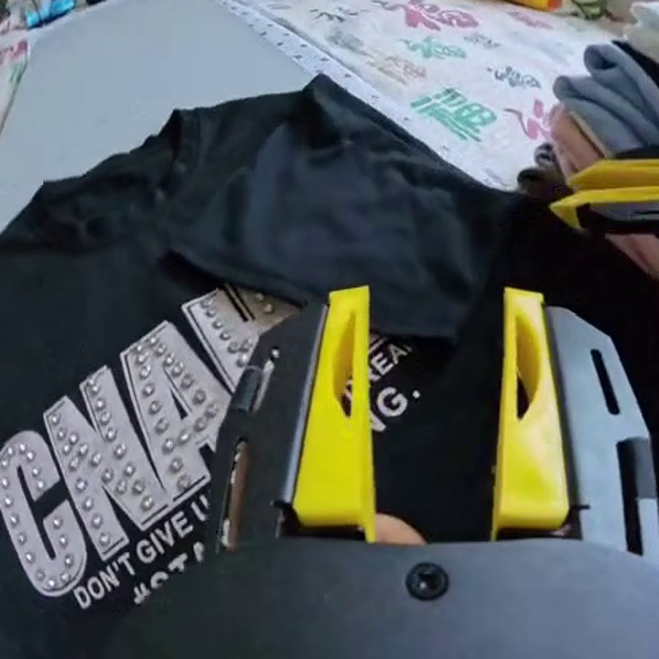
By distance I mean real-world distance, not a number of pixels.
| the spot at x=621, y=127 ↔ the spot at x=199, y=195 distance | 35.5 cm. |
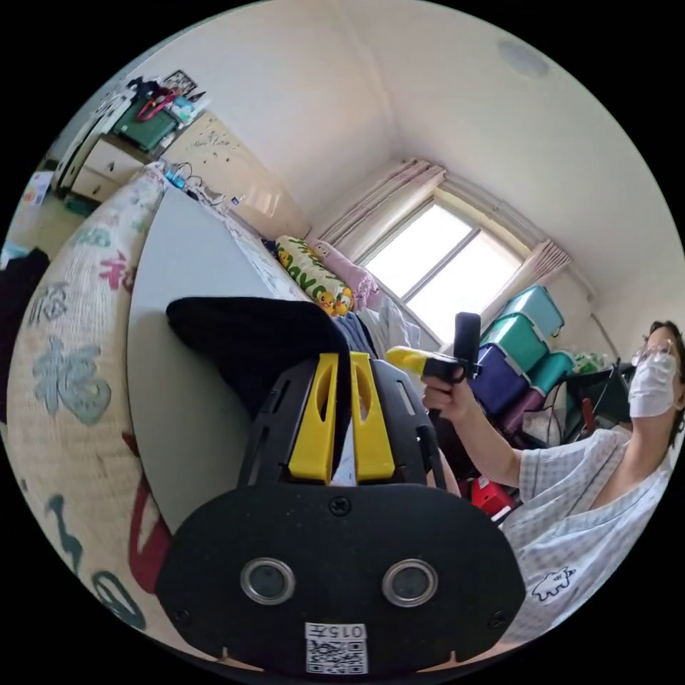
| the spot at x=328, y=239 ↔ the spot at x=458, y=240 distance | 157.9 cm. |
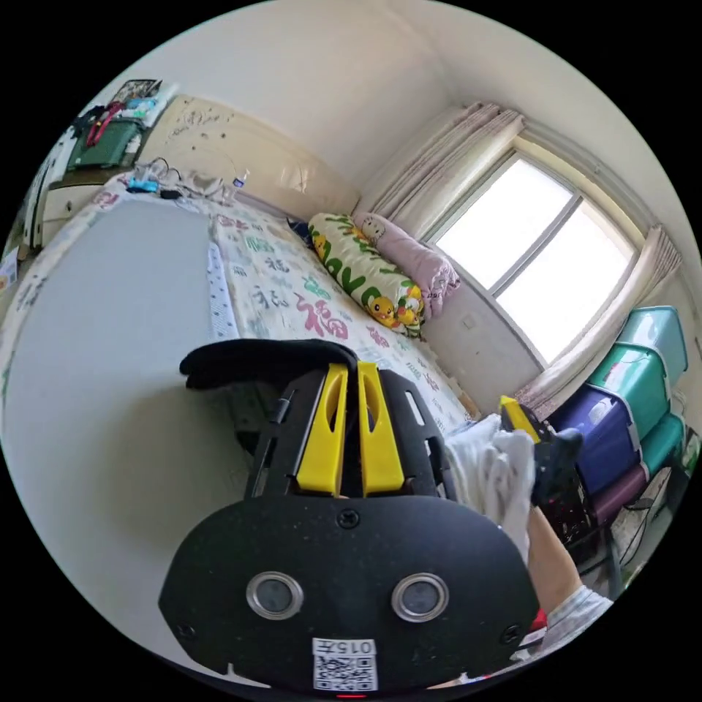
| the spot at x=426, y=524 ↔ the spot at x=452, y=444 distance | 23.0 cm. |
